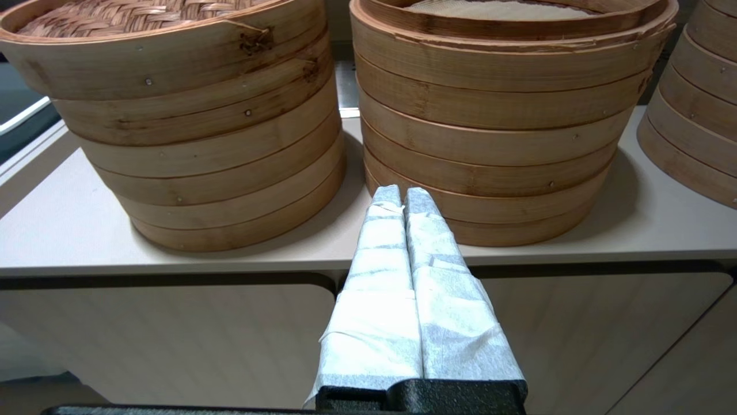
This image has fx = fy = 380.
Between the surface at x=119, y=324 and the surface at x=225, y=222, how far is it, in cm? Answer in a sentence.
The vector from the surface at x=225, y=222 to the surface at x=119, y=324 has a length of 20.7 cm.
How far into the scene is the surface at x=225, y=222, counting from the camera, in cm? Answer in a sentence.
In this image, the depth of the surface at x=225, y=222 is roughly 33.7 cm.
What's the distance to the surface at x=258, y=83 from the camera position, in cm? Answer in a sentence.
In camera coordinates, the surface at x=258, y=83 has a depth of 28.1 cm.
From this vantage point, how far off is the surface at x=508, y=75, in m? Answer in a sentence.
The surface at x=508, y=75 is at a depth of 0.248 m.
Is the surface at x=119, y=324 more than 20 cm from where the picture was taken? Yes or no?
Yes
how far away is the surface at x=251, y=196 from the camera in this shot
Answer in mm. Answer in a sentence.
Relative to the camera, the surface at x=251, y=196 sits at a depth of 328 mm.
